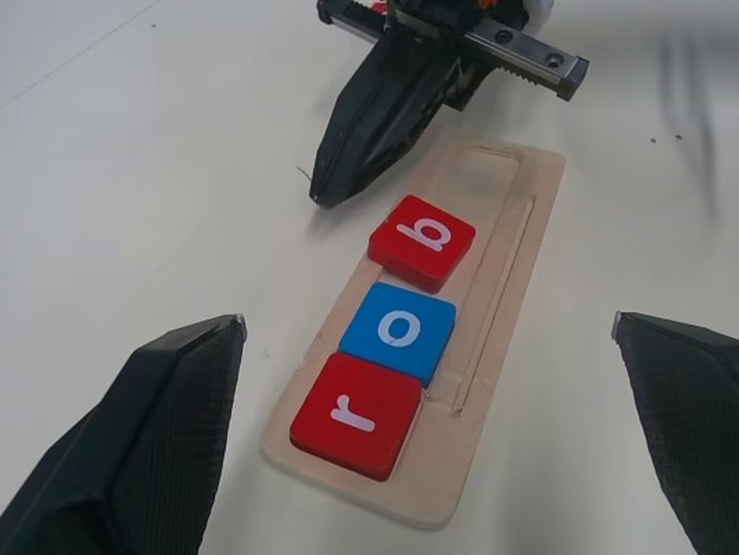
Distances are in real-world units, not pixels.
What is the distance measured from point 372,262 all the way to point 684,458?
0.133 metres

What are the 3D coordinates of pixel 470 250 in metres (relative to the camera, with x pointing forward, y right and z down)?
(0.203, 0.038, -0.010)

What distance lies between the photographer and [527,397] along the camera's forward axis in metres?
0.171

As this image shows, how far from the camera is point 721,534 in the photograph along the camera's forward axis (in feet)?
0.233

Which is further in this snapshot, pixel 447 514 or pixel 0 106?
pixel 0 106

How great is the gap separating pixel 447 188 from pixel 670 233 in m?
0.090

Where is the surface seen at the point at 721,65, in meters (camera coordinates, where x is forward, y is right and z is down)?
(0.276, 0.184, -0.111)

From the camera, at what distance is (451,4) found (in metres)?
0.179

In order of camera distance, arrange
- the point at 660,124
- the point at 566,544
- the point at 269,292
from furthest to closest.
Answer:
the point at 660,124 → the point at 269,292 → the point at 566,544

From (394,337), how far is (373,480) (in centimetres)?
4.2

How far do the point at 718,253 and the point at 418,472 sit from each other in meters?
0.146

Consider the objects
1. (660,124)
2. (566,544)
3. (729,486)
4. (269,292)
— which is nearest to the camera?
(729,486)

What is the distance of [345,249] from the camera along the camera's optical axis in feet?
0.685

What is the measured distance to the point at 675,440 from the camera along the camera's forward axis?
0.268 ft

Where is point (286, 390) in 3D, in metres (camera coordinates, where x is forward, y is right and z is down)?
(0.173, -0.026, 0.036)

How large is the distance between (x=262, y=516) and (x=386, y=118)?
13.4 centimetres

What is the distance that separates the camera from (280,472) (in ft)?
0.521

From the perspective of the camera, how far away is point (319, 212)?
0.222 meters

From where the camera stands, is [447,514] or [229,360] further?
[447,514]

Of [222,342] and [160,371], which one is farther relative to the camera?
[222,342]

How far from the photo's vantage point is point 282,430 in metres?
0.164

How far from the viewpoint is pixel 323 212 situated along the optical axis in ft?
0.727

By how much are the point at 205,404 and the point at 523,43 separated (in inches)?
6.02
